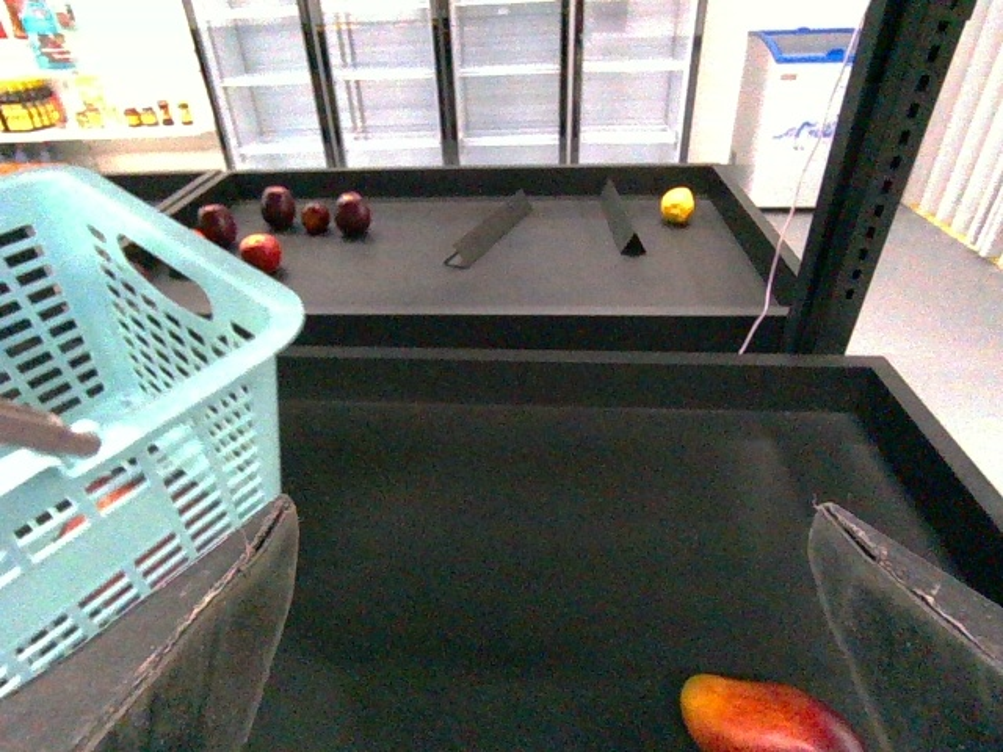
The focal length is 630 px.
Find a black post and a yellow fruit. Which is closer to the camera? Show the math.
Black post: at (878, 157), depth ≈ 63.6 cm
Yellow fruit: at (679, 202), depth ≈ 127.9 cm
Compare the depths: 63.6 < 127.9
Answer: black post
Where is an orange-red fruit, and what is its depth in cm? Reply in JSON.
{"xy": [770, 718], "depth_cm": 42.6}
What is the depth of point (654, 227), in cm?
128.7
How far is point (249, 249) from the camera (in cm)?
112.0
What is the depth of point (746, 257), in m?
1.141
